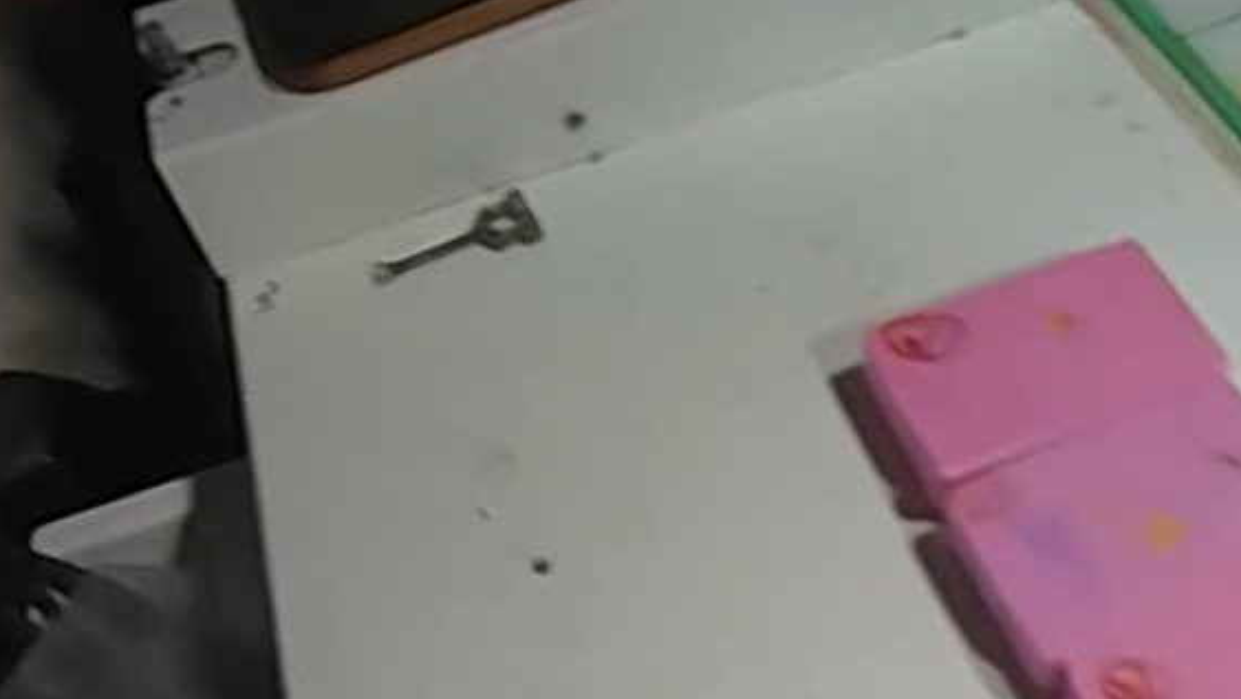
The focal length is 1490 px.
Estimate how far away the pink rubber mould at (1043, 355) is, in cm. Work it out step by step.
Edge pixels: (889, 427), (1181, 294)
Real size ≈ 7.2 cm
Size in the image = √((1181 - 889)² + (427 - 294)²) = 321 px
Distance from the camera = focal length × real size / size in the image = 1490 × 7.2 / 321 = 33.4 cm
